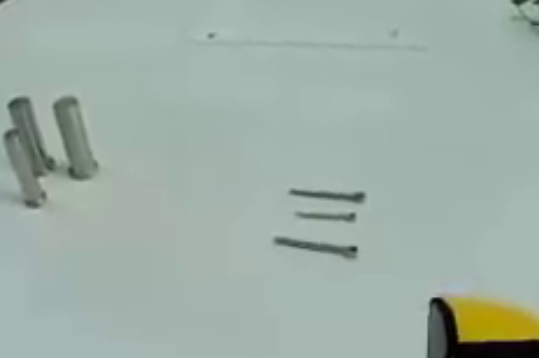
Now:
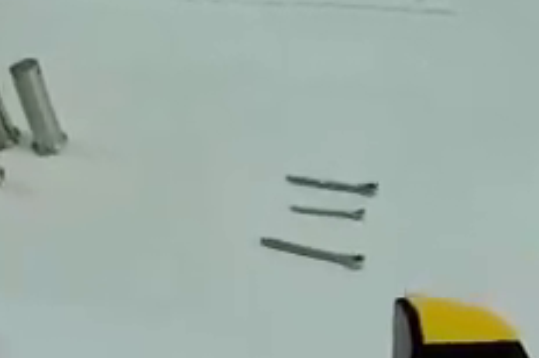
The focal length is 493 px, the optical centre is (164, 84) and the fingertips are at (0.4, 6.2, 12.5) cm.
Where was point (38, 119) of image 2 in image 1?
[75, 149]
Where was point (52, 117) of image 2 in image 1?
[86, 147]
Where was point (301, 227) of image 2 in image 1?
[305, 228]
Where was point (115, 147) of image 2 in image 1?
[141, 172]
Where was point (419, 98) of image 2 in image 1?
[396, 124]
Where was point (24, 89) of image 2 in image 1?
[64, 123]
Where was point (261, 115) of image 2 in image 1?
[264, 142]
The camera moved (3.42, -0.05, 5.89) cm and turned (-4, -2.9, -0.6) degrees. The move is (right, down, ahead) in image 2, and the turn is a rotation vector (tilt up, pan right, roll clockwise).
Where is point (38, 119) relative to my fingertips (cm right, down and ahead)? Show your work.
Match in image 1: (75, 149)
Lens distortion: small
With the camera's turn undone = (75, 149) rotated by (4, 2.9, 0.6) degrees = (101, 113)
Shift in x = 101 - 38 = 63 px
Pixels from centre = 101 - 164 = -63 px
Depth = (focal length × move right - pixels from centre × move ahead) / shift = (493 × 3.42 - (-63) × 5.89) / 63 = (1686.06 - (-371.07)) / 63 = 2057.13 / 63 = 32.7 cm
Right of the camera ≈ -8.6 cm
Down from the camera ≈ 2.4 cm
Offset = (right, down, depth) - fingertips = (-8.6, 2.4, 32.7) - (0.4, 6.2, 12.5) = (-9.0, -3.8, 20.2) cm
If I closed now, would that point be between the fingertips? no
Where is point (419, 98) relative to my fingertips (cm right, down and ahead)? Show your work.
Match in image 1: (396, 124)
Lens distortion: too large to triangulate
Depth by eye ≈ 30.9 cm
Right of the camera ≈ 17.6 cm
Down from the camera ≈ 1.0 cm
Offset = (right, down, depth) - fingertips = (17.6, 1.0, 30.9) - (0.4, 6.2, 12.5) = (17.2, -5.2, 18.4) cm
If I closed now, would that point be between the fingertips? no
